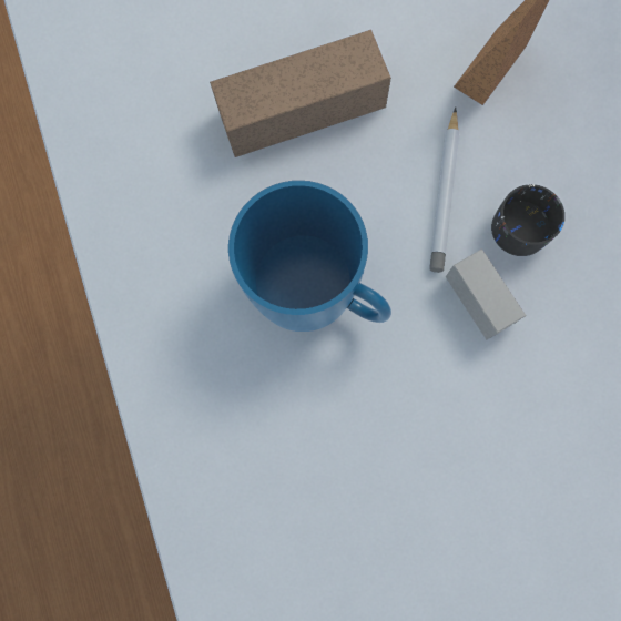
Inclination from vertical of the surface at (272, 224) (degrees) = 4
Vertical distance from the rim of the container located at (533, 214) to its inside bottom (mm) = 31
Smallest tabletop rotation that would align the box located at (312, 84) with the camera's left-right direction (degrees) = 19
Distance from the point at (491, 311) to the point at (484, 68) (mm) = 201
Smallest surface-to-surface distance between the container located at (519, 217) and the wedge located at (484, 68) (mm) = 92
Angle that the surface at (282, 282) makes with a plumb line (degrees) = 90
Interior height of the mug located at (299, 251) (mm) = 97
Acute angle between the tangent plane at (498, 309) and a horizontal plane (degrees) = 0
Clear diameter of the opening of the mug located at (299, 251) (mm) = 90
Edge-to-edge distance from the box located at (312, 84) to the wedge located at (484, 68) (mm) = 63
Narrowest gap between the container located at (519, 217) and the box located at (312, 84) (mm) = 133
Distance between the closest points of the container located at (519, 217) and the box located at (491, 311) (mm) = 25
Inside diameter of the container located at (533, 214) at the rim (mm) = 47
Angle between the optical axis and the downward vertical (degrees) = 12
